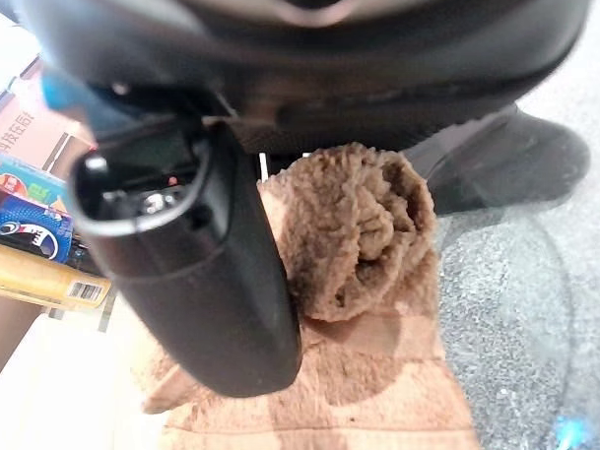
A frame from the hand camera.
| farther from camera (pixel x=160, y=311 vs pixel x=56, y=230) | pixel x=56, y=230 |
| distance from camera to pixel x=527, y=44 | 49 millimeters |
| pixel x=486, y=111 depth estimate | 61 millimeters |
| far object pixel x=279, y=430 vs pixel x=529, y=28 | pixel x=279, y=430 |
| pixel x=221, y=323 distance to camera | 62 millimeters |
| distance from pixel x=486, y=111 to pixel x=221, y=323 | 70 millimeters |
| dist pixel x=529, y=28 to pixel x=279, y=430 | 123 millimeters |
